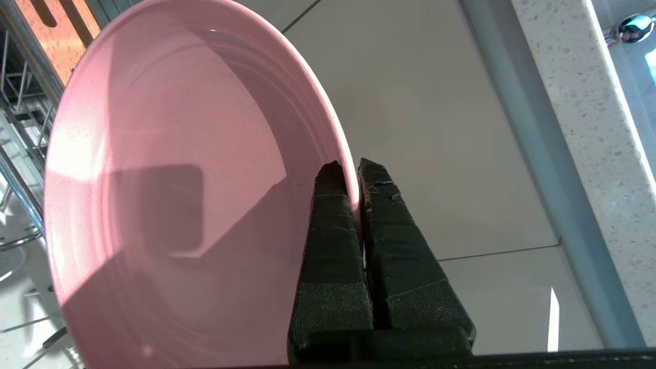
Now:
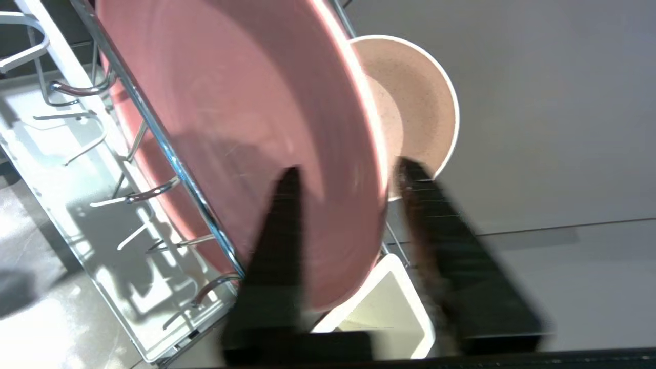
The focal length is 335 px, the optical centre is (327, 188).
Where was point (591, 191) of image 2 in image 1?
[427, 233]
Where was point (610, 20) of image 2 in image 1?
[421, 107]
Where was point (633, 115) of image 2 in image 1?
[444, 176]
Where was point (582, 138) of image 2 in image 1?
[417, 191]
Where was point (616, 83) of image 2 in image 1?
[431, 152]
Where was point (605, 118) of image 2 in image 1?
[428, 177]
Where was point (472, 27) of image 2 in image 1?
[336, 98]
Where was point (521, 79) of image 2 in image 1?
[373, 142]
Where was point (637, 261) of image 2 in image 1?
[462, 288]
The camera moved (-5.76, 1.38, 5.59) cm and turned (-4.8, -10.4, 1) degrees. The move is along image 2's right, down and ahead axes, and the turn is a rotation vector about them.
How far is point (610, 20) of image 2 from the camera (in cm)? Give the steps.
In image 1: (421, 107)
Lens distortion: small
With the camera's turn undone = (421, 107) rotated by (4.8, 10.4, -1) degrees = (493, 67)
Shift in x = 493 − 610 = -117 px
Pixels from centre = 493 − 327 = 166 px
Depth = (focal length × move right − pixels from centre × move ahead) ÷ shift = (335 × (-5.76) − 166 × 5.59) ÷ (-117) = (-1929.6 − 927.94) ÷ (-117) = -2857.54 ÷ (-117) = 24.4 cm
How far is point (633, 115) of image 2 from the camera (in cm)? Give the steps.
In image 1: (444, 176)
Lens distortion: small
With the camera's turn undone = (444, 176) rotated by (4.8, 10.4, -1) degrees = (518, 143)
Shift in x = 518 − 633 = -115 px
Pixels from centre = 518 − 327 = 191 px
Depth = (focal length × move right − pixels from centre × move ahead) ÷ shift = (335 × (-5.76) − 191 × 5.59) ÷ (-115) = (-1929.6 − 1067.69) ÷ (-115) = -2997.29 ÷ (-115) = 26.1 cm
